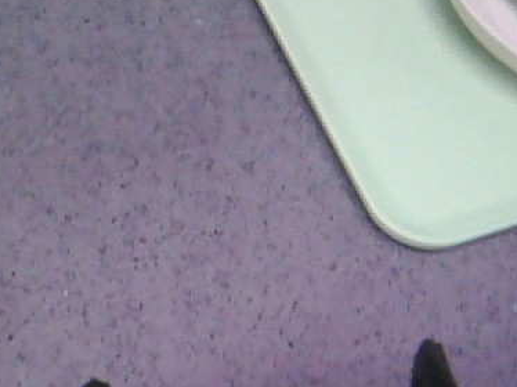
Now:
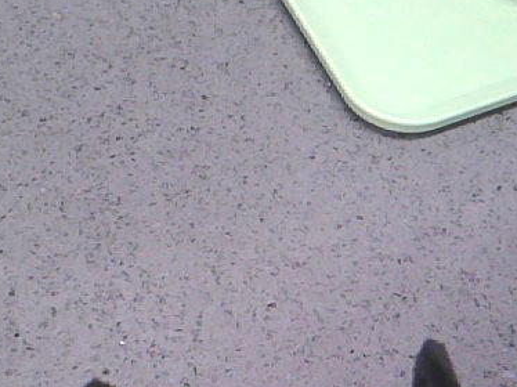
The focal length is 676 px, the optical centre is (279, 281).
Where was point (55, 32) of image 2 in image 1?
[87, 125]
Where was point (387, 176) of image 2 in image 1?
[406, 290]
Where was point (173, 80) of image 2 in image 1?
[200, 181]
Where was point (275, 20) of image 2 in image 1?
[301, 119]
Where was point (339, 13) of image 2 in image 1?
[364, 114]
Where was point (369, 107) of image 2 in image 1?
[391, 220]
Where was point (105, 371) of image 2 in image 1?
out of view
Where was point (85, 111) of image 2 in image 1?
[113, 210]
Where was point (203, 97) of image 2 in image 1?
[229, 199]
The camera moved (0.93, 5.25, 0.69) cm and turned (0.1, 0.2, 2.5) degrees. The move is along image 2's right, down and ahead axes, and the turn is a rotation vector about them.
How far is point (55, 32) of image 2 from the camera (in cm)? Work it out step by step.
In image 1: (87, 125)
Lens distortion: small
Corrected for the turn = (87, 125) rotated by (-0.1, -0.2, -2.5) degrees = (78, 135)
Shift in y = 135 - 32 = 103 px
Pixels from centre = 135 - 281 = -146 px
Depth = (focal length · move down - pixels from centre · move ahead) / shift = (676 · 5.25 - (-146) · 0.69) / 103 = (3549 - (-100.74)) / 103 = 3649.74 / 103 = 35.4 cm
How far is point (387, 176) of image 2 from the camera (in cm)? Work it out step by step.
In image 1: (406, 290)
Lens distortion: small
Corrected for the turn = (406, 290) rotated by (-0.1, -0.2, -2.5) degrees = (404, 286)
Shift in y = 286 - 176 = 110 px
Pixels from centre = 286 - 281 = 5 px
Depth = (focal length · move down - pixels from centre · move ahead) / shift = (676 · 5.25 - 5 · 0.69) / 110 = (3549 - 3.45) / 110 = 3545.55 / 110 = 32.2 cm
